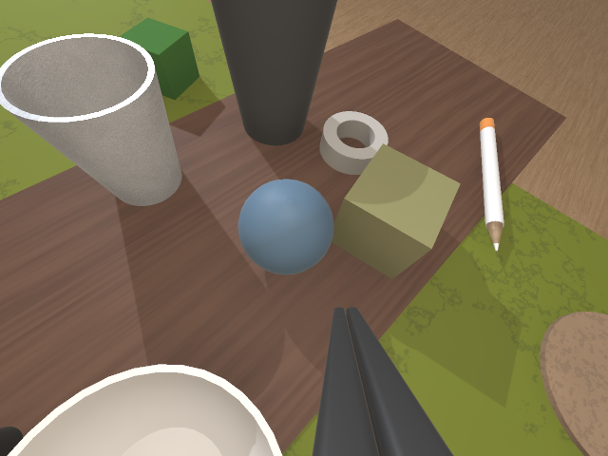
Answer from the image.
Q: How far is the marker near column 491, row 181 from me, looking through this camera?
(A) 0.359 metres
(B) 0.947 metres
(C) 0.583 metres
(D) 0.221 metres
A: D
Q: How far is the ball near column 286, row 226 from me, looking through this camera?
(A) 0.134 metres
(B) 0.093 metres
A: A
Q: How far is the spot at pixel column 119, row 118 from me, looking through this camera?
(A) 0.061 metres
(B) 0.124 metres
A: B
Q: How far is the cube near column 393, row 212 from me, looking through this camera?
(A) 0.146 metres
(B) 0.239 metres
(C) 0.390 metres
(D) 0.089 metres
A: A
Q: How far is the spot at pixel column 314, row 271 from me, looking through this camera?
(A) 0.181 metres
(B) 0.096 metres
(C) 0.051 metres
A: A
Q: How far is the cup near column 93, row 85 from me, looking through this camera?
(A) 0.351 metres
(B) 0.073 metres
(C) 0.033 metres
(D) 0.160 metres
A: D
